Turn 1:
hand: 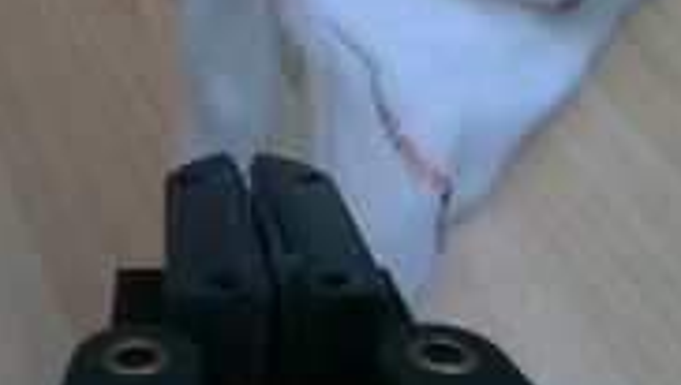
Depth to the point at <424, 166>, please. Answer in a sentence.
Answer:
From the lens, the point at <424, 166> is about 165 mm away.
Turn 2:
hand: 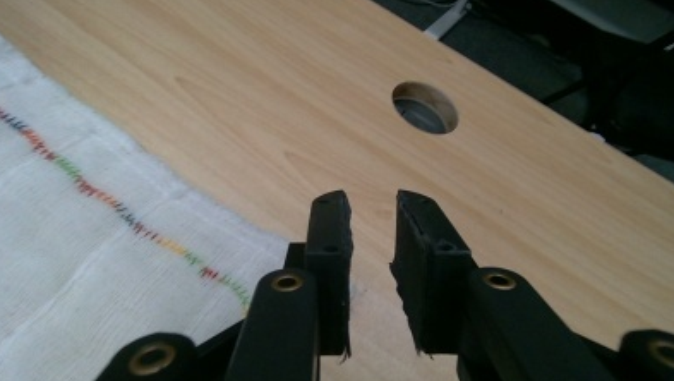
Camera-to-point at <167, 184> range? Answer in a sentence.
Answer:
In camera coordinates, the point at <167, 184> has a depth of 174 mm.
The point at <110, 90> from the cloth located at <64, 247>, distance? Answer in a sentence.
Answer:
Between the point at <110, 90> and the cloth located at <64, 247>, the distance is 89 mm.
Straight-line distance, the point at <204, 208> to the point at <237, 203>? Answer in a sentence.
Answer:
Taking depth into account, the point at <204, 208> and the point at <237, 203> are 15 mm apart.
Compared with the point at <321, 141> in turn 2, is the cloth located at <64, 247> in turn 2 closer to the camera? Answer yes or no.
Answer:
yes
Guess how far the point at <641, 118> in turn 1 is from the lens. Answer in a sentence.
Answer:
The camera is separated from the point at <641, 118> in turn 1 by 197 mm.
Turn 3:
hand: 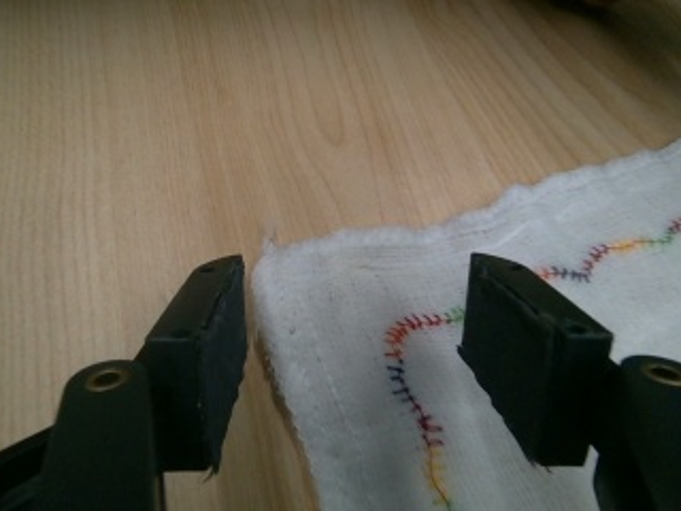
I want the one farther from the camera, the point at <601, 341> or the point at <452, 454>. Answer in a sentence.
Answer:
Between the point at <601, 341> and the point at <452, 454>, the object deeper in the scene is the point at <452, 454>.
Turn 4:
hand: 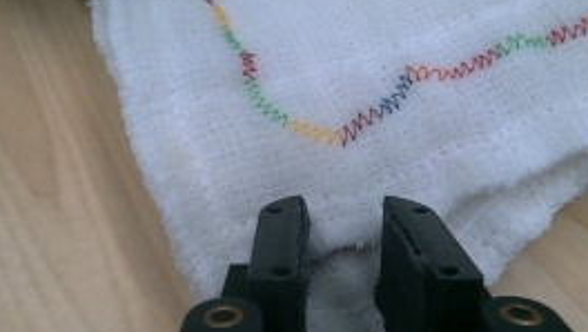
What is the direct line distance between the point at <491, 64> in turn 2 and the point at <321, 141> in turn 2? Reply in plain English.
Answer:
Straight-line distance, the point at <491, 64> in turn 2 to the point at <321, 141> in turn 2: 1625 mm.
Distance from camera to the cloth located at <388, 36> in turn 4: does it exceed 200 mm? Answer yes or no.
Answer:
no
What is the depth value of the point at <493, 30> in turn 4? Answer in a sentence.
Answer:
By my estimate, the point at <493, 30> in turn 4 is 126 mm from the camera.
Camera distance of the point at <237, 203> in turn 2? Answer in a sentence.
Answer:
By my estimate, the point at <237, 203> in turn 2 is 179 mm from the camera.
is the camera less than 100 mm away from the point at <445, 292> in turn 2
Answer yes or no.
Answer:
yes
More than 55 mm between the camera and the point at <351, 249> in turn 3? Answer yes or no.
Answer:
yes
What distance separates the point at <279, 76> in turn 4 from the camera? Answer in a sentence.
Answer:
The point at <279, 76> in turn 4 has a depth from the camera of 117 mm.
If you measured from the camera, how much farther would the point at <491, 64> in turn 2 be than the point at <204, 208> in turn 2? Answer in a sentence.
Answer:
Depth-wise, the point at <491, 64> in turn 2 exceeds the point at <204, 208> in turn 2 by 1428 mm.
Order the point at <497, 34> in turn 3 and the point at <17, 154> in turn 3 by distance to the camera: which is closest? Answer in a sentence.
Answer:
Looking at the point at <497, 34> in turn 3 and the point at <17, 154> in turn 3, what sits nearer the lens is the point at <17, 154> in turn 3.
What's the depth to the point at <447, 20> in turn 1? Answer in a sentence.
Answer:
Along the camera's viewing axis, the point at <447, 20> in turn 1 is 181 mm out.
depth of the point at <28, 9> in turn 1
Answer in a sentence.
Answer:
From where the picture was taken, the point at <28, 9> in turn 1 is about 167 mm away.
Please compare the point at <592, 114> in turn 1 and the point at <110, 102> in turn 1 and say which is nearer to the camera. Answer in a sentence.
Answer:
From the camera's viewpoint, the closer of the point at <592, 114> in turn 1 and the point at <110, 102> in turn 1 is the point at <110, 102> in turn 1.
